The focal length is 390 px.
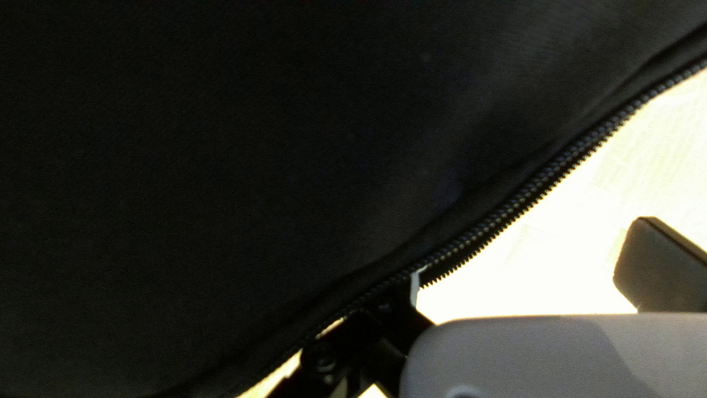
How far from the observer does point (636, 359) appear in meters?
0.072

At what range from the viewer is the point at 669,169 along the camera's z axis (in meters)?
0.237

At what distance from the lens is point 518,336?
0.077 metres

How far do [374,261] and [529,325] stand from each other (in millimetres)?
46

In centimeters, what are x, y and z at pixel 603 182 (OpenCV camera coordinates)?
(14.8, -1.5, 22.9)

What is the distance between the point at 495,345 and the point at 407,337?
25 mm

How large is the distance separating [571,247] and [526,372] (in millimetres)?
198

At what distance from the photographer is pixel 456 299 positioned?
232 millimetres

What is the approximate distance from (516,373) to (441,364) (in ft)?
0.043

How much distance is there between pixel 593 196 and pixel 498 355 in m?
0.198

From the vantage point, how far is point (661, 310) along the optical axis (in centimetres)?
13.0

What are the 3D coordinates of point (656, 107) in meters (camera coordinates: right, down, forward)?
(0.173, -0.057, 0.221)

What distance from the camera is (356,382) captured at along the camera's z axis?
101 millimetres

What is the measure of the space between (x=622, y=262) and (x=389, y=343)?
0.107 m

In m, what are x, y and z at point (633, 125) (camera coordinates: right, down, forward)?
(0.160, -0.047, 0.221)

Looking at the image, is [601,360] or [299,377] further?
[299,377]

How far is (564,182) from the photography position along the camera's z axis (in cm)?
22.3

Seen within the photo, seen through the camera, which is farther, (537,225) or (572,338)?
(537,225)

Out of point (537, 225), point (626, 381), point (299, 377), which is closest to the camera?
point (626, 381)

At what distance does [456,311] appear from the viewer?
0.235m

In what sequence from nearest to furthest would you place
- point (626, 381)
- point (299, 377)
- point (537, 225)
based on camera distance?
point (626, 381), point (299, 377), point (537, 225)

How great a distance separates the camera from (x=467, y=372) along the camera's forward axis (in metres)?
0.071

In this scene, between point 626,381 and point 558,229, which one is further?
point 558,229
